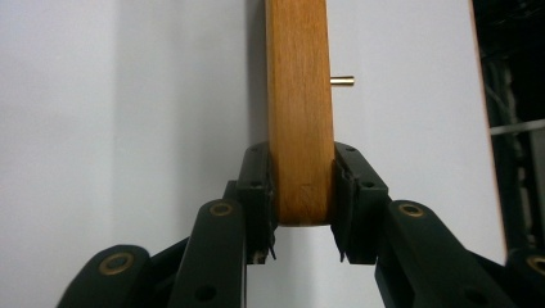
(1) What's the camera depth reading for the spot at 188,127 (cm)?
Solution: 18.3 centimetres.
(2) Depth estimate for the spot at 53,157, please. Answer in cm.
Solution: 14.8 centimetres.
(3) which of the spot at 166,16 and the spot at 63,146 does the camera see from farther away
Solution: The spot at 166,16.
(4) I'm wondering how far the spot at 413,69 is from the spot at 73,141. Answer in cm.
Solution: 31.8 centimetres.
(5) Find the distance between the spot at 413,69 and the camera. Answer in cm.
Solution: 30.7 centimetres.
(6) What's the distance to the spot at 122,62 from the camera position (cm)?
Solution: 16.9 centimetres.
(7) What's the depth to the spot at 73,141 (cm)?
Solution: 15.3 centimetres.
